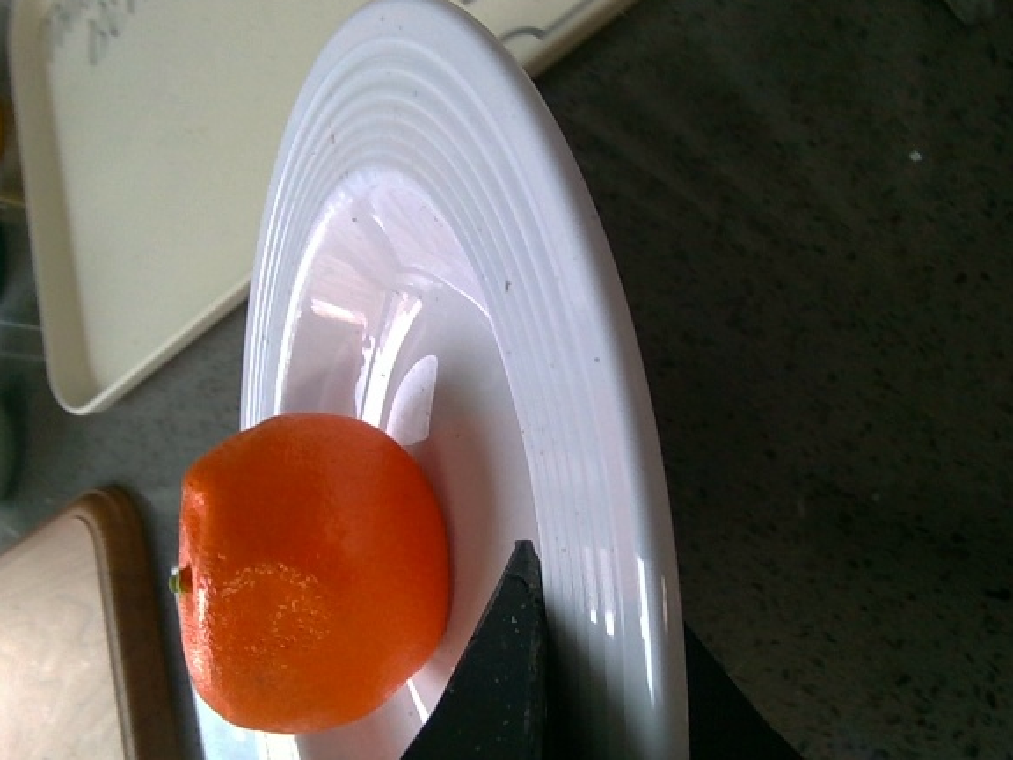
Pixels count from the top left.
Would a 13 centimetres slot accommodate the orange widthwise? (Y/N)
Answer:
Y.
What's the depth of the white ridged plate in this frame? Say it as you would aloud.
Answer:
Sixteen centimetres.
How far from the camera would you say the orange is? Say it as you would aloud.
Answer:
Fourteen centimetres.
